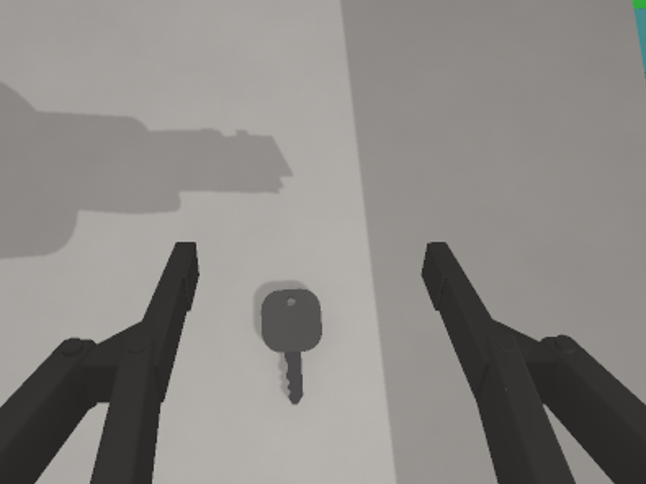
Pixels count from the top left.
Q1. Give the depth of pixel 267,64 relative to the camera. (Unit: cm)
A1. roughly 23.8cm

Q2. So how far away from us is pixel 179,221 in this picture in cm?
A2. roughly 21.7cm

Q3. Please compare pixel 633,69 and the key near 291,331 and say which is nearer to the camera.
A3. the key near 291,331

